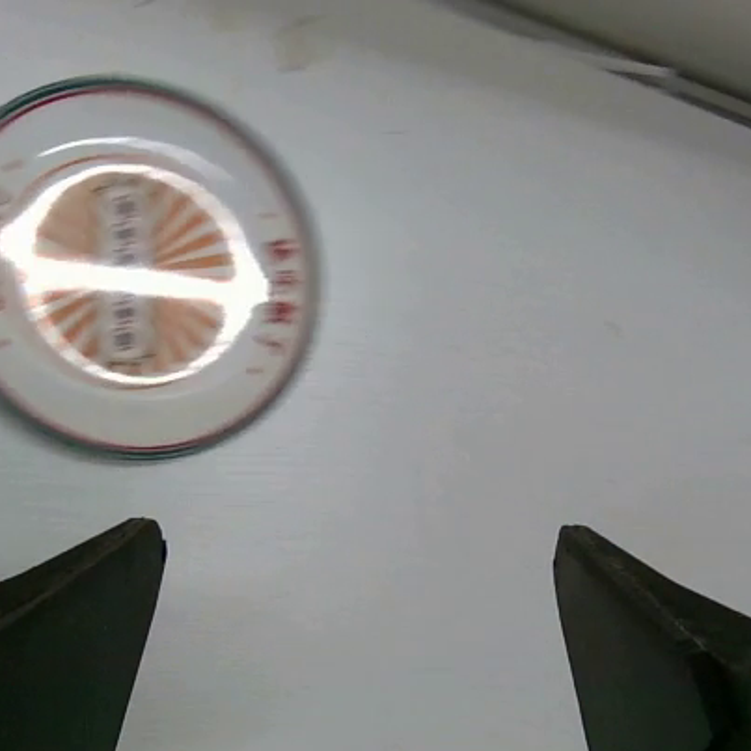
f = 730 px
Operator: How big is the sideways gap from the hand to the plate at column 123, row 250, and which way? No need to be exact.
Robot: About 12 cm left, I think.
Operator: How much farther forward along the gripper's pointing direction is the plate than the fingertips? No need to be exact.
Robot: About 22 cm, forward only.
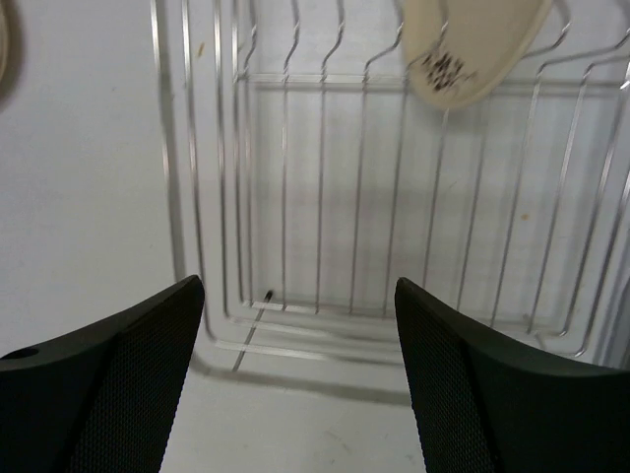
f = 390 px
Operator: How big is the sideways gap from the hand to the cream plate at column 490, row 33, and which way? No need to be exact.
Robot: About 10 cm right, I think.
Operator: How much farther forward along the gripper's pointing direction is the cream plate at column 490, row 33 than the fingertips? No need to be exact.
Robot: About 14 cm, forward only.
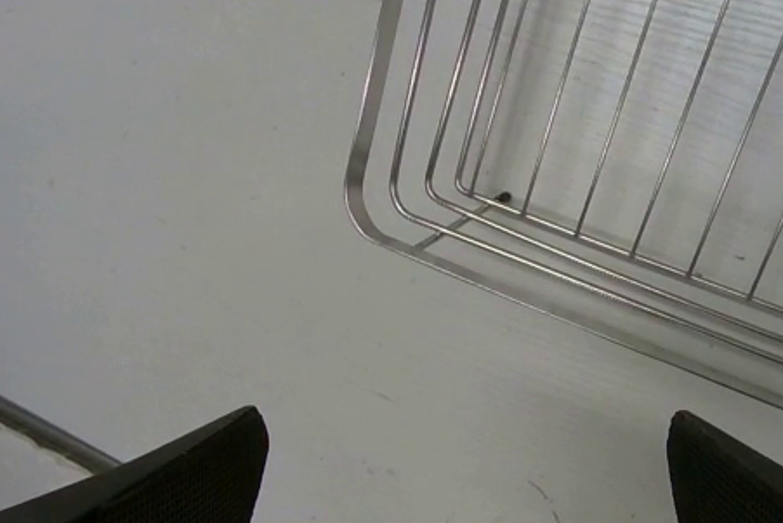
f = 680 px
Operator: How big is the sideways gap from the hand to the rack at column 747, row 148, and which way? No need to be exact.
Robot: About 13 cm right, I think.
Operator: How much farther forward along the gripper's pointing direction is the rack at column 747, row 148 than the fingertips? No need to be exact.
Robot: About 20 cm, forward only.
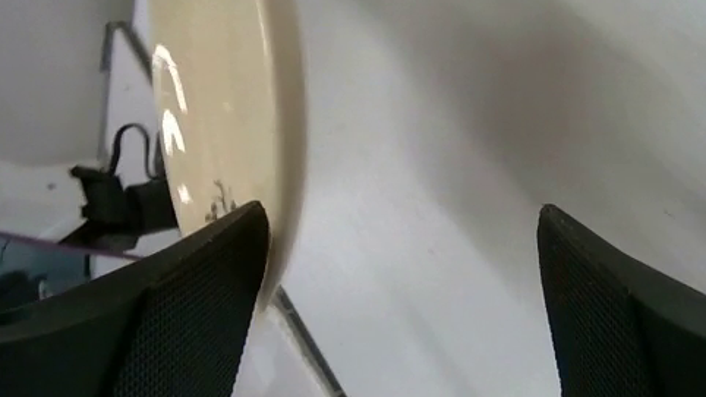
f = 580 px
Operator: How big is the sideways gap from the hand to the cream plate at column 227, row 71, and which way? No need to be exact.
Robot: About 6 cm left, I think.
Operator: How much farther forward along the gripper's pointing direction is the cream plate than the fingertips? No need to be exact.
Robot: About 6 cm, forward only.
